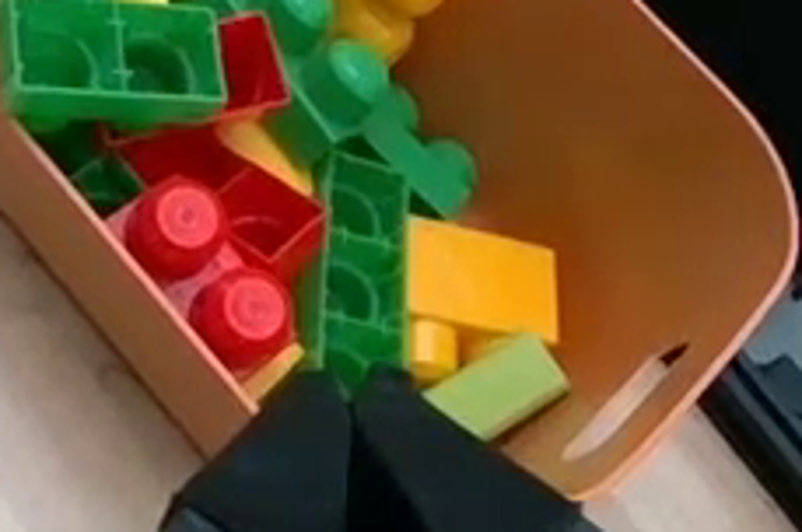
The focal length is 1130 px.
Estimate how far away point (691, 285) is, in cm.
36.6
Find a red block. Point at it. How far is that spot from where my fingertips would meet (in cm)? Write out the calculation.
Where the fingertips would meet: at (346, 404), depth ≈ 10.9 cm
Red block: at (246, 33), depth ≈ 37.2 cm
Forward = object depth - fingertip depth = 37.2 - 10.9 = 26.3 cm
Right of the fingertips ≈ -0.7 cm
Down from the fingertips ≈ -7.7 cm
Total distance = √(forward² + right² + down²) = √(26.3² + (-0.7)² + (-7.7)²) = 27.4 cm
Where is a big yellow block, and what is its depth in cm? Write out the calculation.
Position in the image: (481, 274)
Opposite edges: (474, 332), (490, 235)
Size in the image = √((490 - 474)² + (332 - 235)²) = 98 px
Physical size ≈ 3.7 cm
Depth = focal length · physical size / size in the image = 1130 · 3.7 / 98 = 42.7 cm
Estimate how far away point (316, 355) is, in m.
0.36
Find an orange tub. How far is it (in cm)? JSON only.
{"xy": [628, 159], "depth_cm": 38.7}
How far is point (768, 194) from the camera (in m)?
0.35
